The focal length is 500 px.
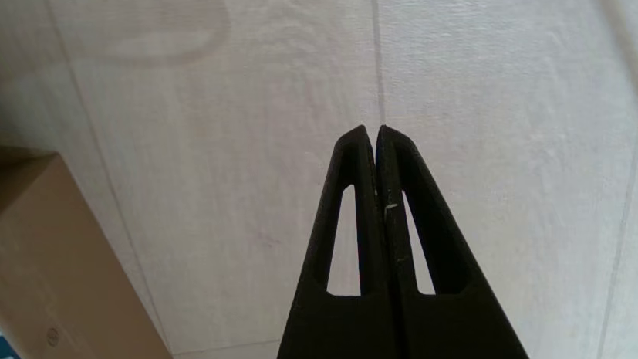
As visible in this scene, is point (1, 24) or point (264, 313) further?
point (264, 313)

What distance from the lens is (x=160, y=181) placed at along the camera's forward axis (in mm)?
402

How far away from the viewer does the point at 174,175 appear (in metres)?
0.40

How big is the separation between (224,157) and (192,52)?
3.38 inches

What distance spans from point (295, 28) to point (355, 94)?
6.7cm

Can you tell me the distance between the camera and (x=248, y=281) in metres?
0.45

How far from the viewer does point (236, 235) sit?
430 millimetres

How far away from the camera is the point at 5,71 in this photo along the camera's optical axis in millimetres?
354

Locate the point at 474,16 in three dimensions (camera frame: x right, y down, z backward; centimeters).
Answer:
(11.4, -11.9, -35.4)

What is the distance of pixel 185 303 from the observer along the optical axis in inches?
17.94

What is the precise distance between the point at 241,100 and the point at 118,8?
10.5cm

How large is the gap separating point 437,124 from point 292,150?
0.387 ft

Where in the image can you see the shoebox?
[44, 281]

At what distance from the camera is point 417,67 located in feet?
1.23

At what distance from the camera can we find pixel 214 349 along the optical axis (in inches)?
19.01

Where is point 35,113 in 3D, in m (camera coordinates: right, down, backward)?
(-0.208, -0.049, -0.369)
